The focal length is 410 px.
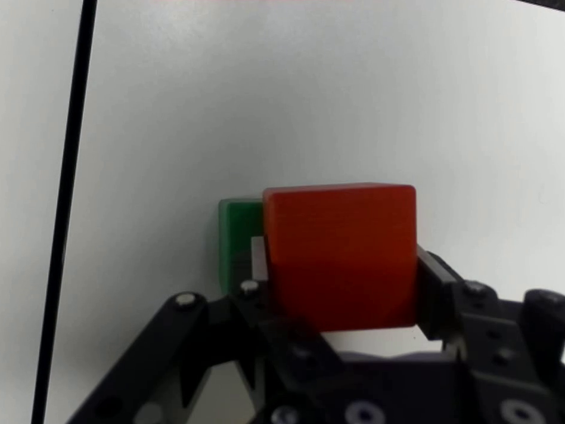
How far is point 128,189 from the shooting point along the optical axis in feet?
0.727

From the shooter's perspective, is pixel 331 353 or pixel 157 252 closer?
pixel 331 353

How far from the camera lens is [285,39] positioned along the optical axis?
23.5 cm

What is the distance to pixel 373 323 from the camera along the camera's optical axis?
14.9cm

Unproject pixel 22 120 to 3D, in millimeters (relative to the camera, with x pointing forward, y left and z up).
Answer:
(209, 139, 49)

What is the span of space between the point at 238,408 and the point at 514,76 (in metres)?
0.266

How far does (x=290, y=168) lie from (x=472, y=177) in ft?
0.383

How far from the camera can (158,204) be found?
0.226 m

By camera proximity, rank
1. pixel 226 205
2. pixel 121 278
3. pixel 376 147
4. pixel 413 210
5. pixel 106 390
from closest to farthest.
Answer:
pixel 106 390
pixel 413 210
pixel 226 205
pixel 121 278
pixel 376 147

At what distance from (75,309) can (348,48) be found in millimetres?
216

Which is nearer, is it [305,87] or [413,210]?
[413,210]

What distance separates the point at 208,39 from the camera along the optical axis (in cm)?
22.6

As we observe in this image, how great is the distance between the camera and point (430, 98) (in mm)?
256

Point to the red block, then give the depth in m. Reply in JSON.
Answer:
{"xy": [342, 248], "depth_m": 0.146}

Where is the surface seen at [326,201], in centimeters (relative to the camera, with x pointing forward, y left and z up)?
(14.4, -1.5, 0.4)

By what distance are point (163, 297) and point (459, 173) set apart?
196mm

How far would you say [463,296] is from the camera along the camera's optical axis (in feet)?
0.396

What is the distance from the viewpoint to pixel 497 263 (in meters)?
0.273
